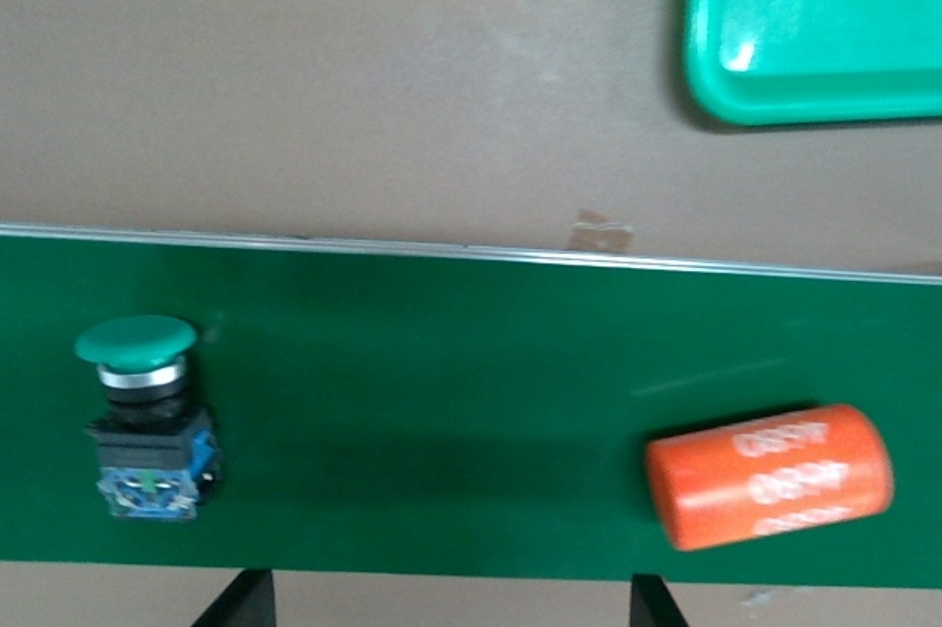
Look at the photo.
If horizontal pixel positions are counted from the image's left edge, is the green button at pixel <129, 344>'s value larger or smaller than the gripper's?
Smaller.
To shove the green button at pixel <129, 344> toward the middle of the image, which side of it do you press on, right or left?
Left.
